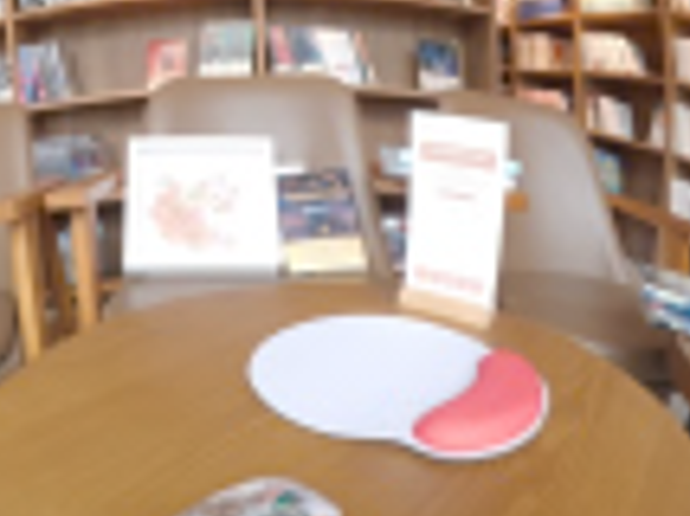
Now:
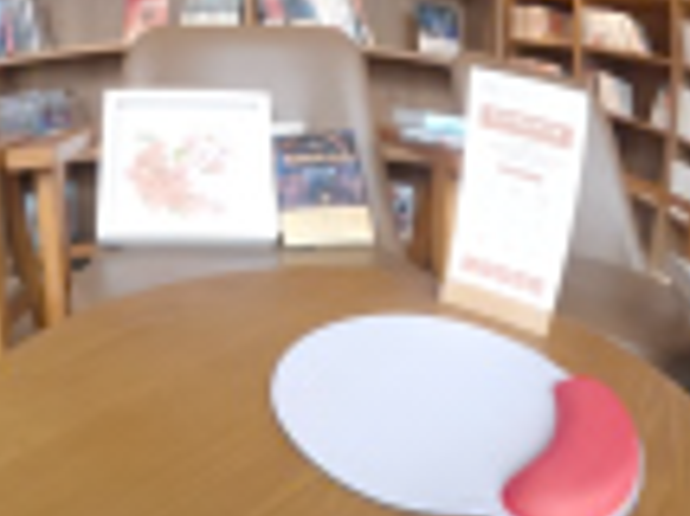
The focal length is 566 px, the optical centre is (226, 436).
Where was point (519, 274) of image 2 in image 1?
[461, 278]
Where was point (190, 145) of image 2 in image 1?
[203, 186]
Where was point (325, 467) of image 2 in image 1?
[280, 410]
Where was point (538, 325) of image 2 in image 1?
[480, 320]
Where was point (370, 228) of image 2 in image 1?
[364, 256]
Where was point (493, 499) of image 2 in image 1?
[405, 428]
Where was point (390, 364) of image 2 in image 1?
[344, 349]
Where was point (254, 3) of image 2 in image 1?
[265, 48]
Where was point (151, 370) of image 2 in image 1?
[161, 356]
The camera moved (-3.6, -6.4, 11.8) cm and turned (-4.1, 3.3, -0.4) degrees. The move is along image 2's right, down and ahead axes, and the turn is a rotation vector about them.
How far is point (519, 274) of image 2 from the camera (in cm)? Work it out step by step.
Same point in image 1: (461, 278)
Lens distortion: too large to triangulate
Depth: about 43.5 cm
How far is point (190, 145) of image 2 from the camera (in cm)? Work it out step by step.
Same point in image 1: (203, 186)
Lens distortion: too large to triangulate
Depth: about 87.9 cm
